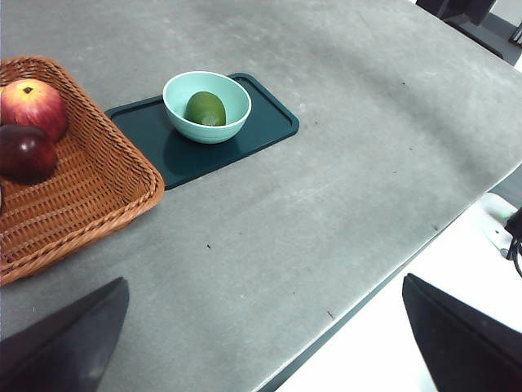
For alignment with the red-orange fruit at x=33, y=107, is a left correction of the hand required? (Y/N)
Y
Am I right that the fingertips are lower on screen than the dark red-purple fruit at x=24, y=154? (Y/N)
Y.
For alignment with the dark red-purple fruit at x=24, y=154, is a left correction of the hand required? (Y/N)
Y
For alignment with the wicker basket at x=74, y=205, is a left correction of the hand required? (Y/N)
Y
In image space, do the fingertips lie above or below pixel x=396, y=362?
The fingertips appear above pixel x=396, y=362 in the picture.
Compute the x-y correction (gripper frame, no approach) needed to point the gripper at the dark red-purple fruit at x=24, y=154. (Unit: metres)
Go 0.255 metres left and 0.025 metres down.
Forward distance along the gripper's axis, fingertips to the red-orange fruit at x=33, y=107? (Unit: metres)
0.320 metres forward.
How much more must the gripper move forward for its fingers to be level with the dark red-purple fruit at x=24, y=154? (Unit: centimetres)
27.5 centimetres in the pointing direction.
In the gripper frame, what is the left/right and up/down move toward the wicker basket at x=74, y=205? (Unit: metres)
It's 0.218 metres left and 0.086 metres down in the gripper's frame.
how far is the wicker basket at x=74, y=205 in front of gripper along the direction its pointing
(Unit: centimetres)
28.5 centimetres or so.
